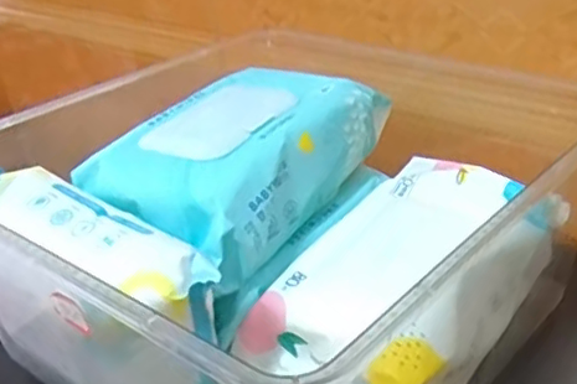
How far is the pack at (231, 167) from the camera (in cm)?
46.2
